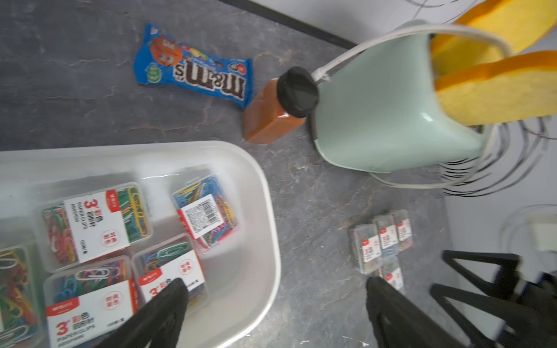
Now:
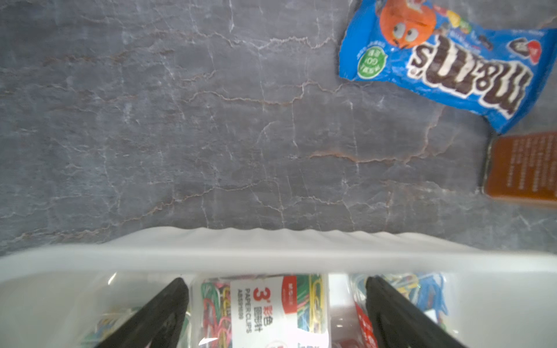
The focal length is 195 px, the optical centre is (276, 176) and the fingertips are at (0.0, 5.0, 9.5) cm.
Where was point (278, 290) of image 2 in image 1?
[103, 199]
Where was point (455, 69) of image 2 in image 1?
[200, 76]
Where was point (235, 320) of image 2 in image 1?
[72, 223]
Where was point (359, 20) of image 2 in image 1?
[141, 51]
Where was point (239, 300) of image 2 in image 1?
[73, 210]
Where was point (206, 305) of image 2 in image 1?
[49, 225]
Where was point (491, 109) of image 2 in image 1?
[229, 96]
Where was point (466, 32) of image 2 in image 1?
[205, 59]
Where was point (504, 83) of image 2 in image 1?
[228, 82]
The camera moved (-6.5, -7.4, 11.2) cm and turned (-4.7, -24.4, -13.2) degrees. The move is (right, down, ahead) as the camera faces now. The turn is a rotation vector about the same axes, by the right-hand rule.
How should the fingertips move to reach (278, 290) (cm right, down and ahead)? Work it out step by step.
Same point in image 1: (103, 199)
Lens distortion: small
Without the rotation = (103, 199) rotated by (4.7, 24.4, 13.2) degrees = (216, 157)
Parallax in y = 157 − 290 = -133 px
Pixels from centre = 157 − 176 = -19 px
Depth = (focal length × move down − pixels from centre × move ahead) ÷ parallax = (195 × (-7.4) − (-19) × 11.2) ÷ (-133) = (-1443 − (-212.8)) ÷ (-133) = -1230.2 ÷ (-133) = 9.2 cm
Right of the camera ≈ 0.1 cm
Down from the camera ≈ 5.1 cm
From the fingertips = (right, down, depth) − fingertips = (0.1, 5.1, 9.2) − (0.0, 5.0, 9.5) = (0.1, 0.1, -0.3) cm
If I closed now, would that point be between the fingertips? yes
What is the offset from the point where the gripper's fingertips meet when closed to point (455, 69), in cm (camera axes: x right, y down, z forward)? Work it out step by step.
Same point in image 1: (200, 76)
Lens distortion: small
Without the rotation = (200, 76) rotated by (4.7, 24.4, 13.2) degrees = (311, 55)
Parallax in x = 311 − 455 = -144 px
Pixels from centre = 311 − 276 = 35 px
Depth = (focal length × move right − pixels from centre × move ahead) ÷ parallax = (195 × (-6.5) − 35 × 11.2) ÷ (-144) = (-1267.5 − 392) ÷ (-144) = -1659.5 ÷ (-144) = 11.5 cm
Right of the camera ≈ 10.6 cm
Down from the camera ≈ -5.9 cm
From the fingertips = (right, down, depth) − fingertips = (10.6, -5.9, 11.5) − (0.0, 5.0, 9.5) = (10.6, -10.9, 2.0) cm
If I closed now, would that point be between the fingertips? no
